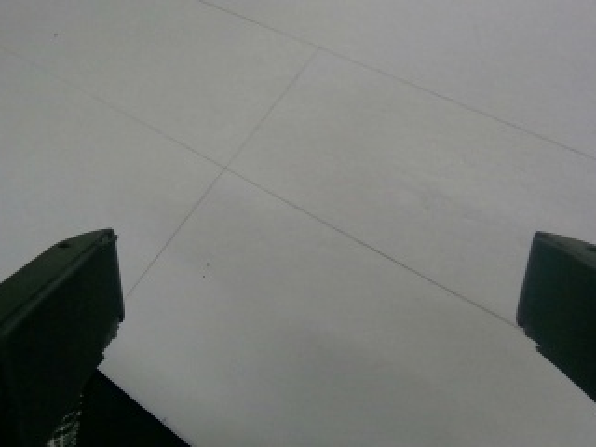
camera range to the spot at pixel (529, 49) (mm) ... 224
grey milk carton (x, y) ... No grey milk carton in view
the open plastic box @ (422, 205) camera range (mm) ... Not in view
